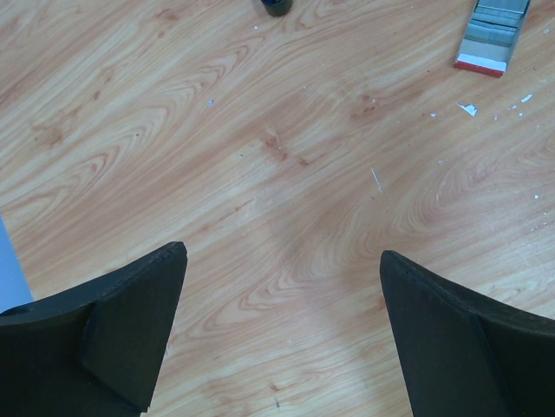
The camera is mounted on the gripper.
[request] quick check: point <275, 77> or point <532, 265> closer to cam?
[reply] Point <532, 265>
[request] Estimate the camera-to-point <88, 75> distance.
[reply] 14.4 inches
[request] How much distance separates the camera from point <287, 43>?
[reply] 12.4 inches
